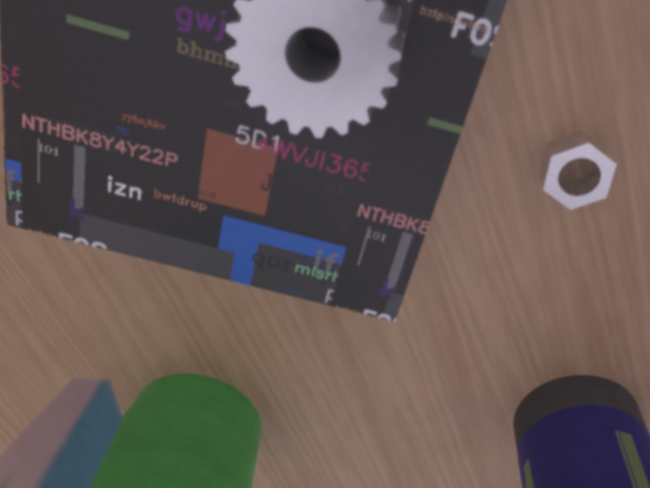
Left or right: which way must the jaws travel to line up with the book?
Easy: left.

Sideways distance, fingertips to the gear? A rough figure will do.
Estimate: 28 mm to the left.

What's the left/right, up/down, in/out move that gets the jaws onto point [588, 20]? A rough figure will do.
It needs 49 mm to the right, 25 mm up and 114 mm forward.

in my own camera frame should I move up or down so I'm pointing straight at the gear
Direction: up.

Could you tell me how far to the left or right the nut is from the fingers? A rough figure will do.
About 53 mm to the right.

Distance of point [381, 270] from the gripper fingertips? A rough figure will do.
That's about 107 mm.

